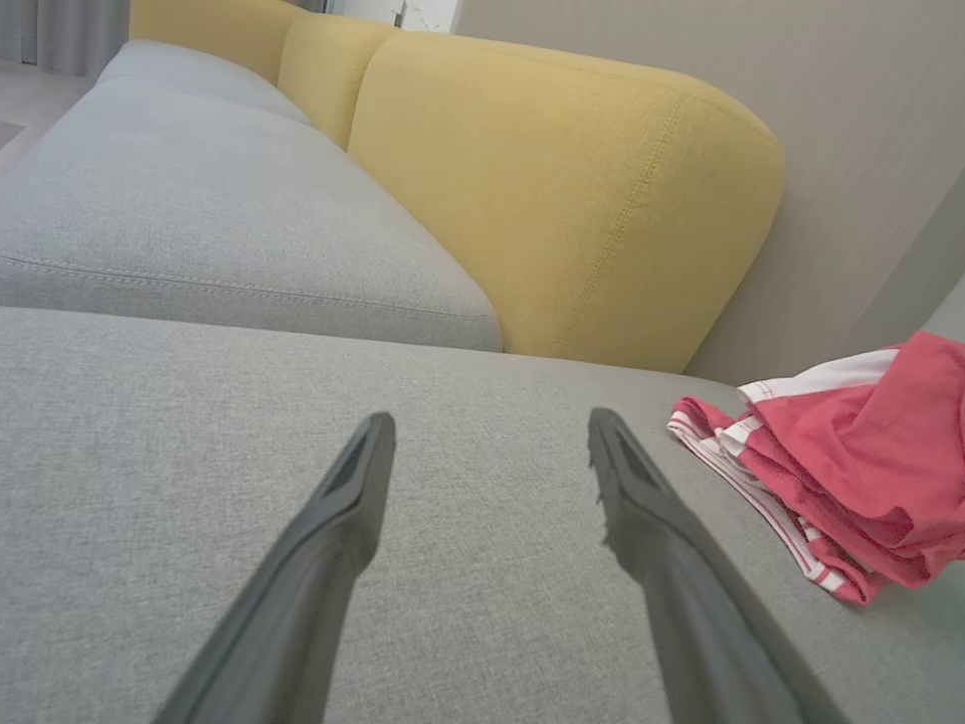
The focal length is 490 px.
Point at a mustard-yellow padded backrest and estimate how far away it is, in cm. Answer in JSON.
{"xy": [333, 41], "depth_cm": 154.0}
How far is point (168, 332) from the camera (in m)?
0.299
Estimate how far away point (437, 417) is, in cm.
29.9
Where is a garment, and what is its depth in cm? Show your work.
Position in the image: (896, 486)
Endpoints: (856, 355), (921, 586)
Size in the image = √((921 − 856)² + (586 − 355)²) = 240 px
Actual size ≈ 15.9 cm
Distance from the camera = focal length × actual size / size in the image = 490 × 15.9 / 240 = 32.5 cm
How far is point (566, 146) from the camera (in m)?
0.638
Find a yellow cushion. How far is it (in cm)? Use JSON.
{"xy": [583, 169], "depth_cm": 60.9}
